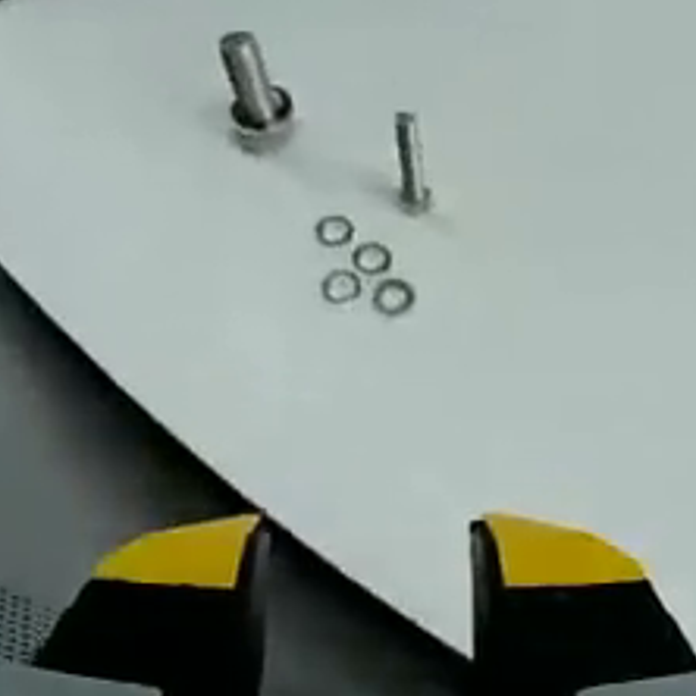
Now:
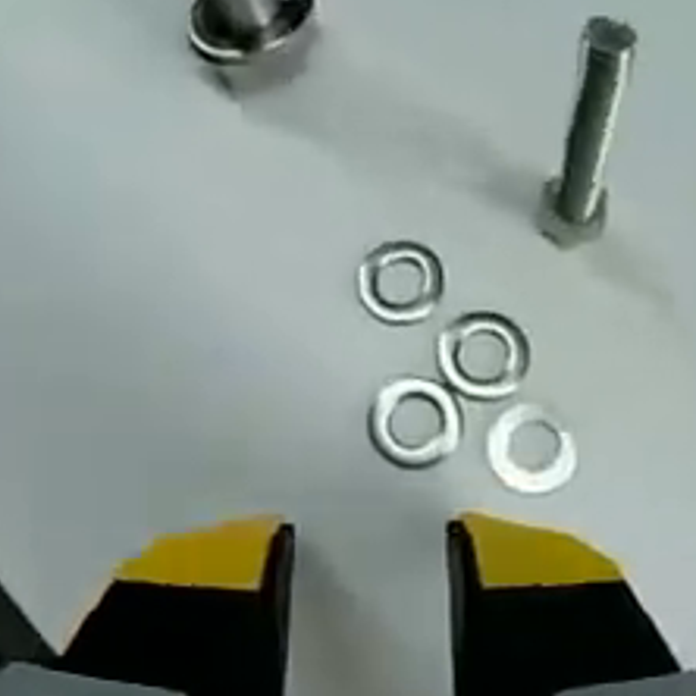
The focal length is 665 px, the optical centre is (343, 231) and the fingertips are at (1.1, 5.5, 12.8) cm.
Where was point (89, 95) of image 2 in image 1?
[165, 153]
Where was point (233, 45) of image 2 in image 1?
[252, 128]
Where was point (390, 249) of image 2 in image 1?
[329, 220]
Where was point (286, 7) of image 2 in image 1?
[279, 110]
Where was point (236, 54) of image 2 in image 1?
[254, 133]
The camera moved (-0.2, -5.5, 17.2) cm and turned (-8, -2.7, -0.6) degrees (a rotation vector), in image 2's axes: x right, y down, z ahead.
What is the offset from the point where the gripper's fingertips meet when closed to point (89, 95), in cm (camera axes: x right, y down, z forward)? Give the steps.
Match in image 1: (165, 153)
Lens distortion: too large to triangulate
Estimated depth ≈ 19.5 cm
Right of the camera ≈ -8.0 cm
Down from the camera ≈ -4.3 cm
Offset = (right, down, depth) - fingertips = (-8.0, -4.3, 19.5) - (1.1, 5.5, 12.8) = (-9.1, -9.8, 6.7) cm
Between the fingers? no
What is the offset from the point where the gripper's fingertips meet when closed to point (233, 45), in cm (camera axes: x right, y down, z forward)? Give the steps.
Match in image 1: (252, 128)
Lens distortion: small
Corrected for the turn = (252, 128) rotated by (8, 2.7, 0.6) degrees = (283, 30)
Parallax in x = 283 - 233 = 50 px
Pixels from centre = 283 - 343 = -60 px
Depth = (focal length · move right - pixels from centre · move ahead) / parallax = (665 · (-0.2) - (-60) · 17.2) / 50 = (-133 - (-1032)) / 50 = 899 / 50 = 18.0 cm
Right of the camera ≈ -3.1 cm
Down from the camera ≈ -5.2 cm
Offset = (right, down, depth) - fingertips = (-3.1, -5.2, 18.0) - (1.1, 5.5, 12.8) = (-4.2, -10.7, 5.2) cm
Between the fingers? no
